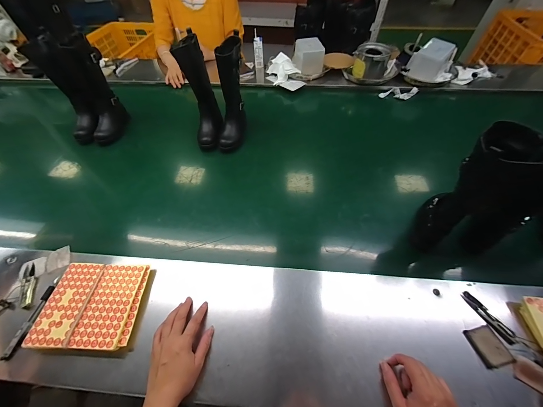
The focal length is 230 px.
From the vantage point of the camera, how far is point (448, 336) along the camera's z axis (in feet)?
1.429

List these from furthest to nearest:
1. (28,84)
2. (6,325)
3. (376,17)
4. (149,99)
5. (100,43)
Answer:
(376,17) → (100,43) → (28,84) → (149,99) → (6,325)

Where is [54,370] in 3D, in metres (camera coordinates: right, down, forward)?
(-0.641, 0.492, 0.674)

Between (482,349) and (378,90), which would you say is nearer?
(482,349)

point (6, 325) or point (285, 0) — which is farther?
point (285, 0)

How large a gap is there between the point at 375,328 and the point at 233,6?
1.483 m

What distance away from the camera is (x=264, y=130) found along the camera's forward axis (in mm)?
918

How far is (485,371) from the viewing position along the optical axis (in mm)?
405

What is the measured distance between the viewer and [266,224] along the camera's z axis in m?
0.626

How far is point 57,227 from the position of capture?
72.21 inches

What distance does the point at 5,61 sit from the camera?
1124 millimetres

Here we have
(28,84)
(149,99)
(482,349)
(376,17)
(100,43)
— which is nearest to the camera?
(482,349)

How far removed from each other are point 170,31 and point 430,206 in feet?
4.529

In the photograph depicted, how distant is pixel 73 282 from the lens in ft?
1.581

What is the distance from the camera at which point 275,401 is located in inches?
14.93

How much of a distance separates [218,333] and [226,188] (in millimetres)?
385

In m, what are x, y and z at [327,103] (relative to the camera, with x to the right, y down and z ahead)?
(0.288, -0.511, 1.172)

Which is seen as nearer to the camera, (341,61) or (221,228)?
(221,228)

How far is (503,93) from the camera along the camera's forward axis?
1070mm

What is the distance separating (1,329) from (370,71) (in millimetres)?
1480

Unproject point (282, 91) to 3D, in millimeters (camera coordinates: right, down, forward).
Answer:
(50, -507, 1037)

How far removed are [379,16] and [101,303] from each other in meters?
2.503

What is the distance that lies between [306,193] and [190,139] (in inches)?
23.17
